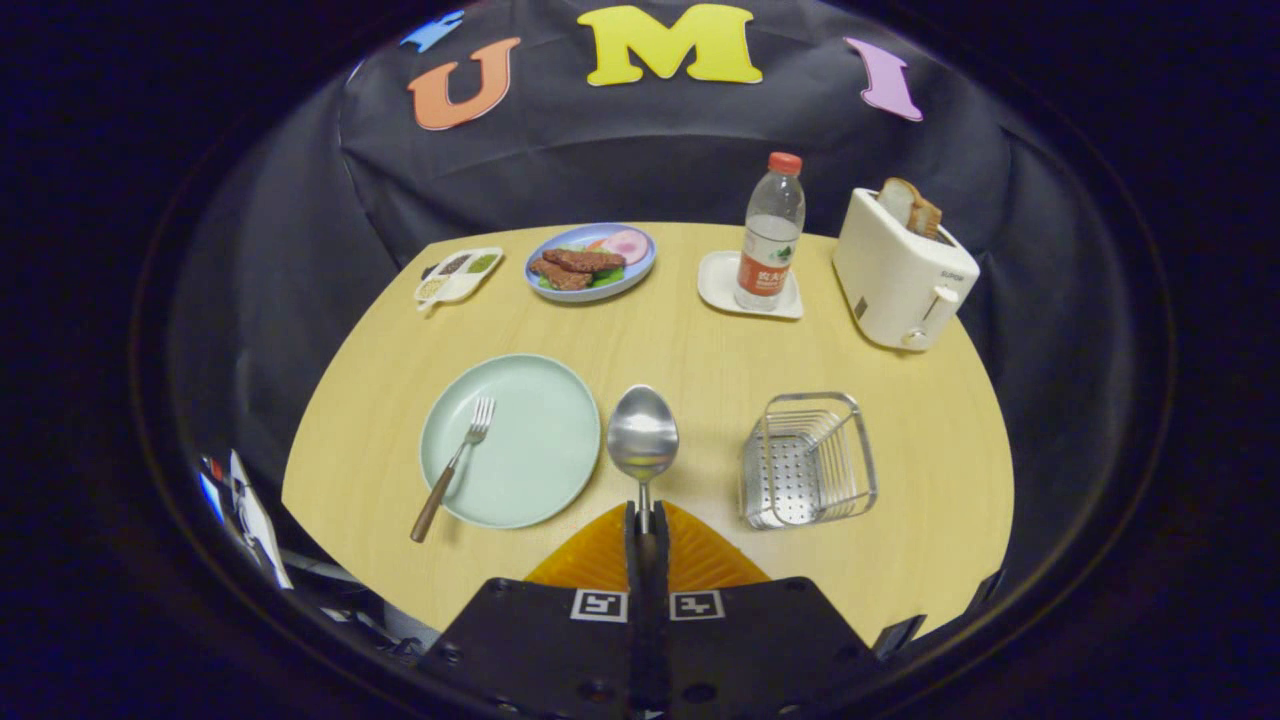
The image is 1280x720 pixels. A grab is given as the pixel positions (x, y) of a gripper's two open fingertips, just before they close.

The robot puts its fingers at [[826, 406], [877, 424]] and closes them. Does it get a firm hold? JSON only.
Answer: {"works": false, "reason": "finger_hits_object"}

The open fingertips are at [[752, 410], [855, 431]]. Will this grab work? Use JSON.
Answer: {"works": true}

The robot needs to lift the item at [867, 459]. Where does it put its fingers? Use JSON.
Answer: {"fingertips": [[763, 398], [792, 429]]}

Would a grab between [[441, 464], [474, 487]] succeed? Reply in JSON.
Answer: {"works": true}

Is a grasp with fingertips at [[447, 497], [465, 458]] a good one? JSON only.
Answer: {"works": false, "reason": "finger_hits_object"}

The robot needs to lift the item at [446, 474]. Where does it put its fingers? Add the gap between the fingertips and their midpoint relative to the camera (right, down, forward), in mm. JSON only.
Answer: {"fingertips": [[425, 493], [467, 507]], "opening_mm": 57, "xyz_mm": [-195, 144, 237]}

